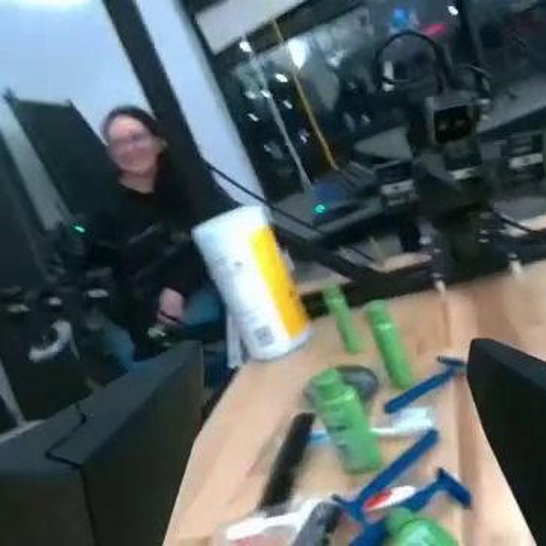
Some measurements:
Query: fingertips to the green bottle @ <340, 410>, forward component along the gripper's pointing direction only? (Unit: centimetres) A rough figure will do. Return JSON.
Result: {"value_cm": 26}
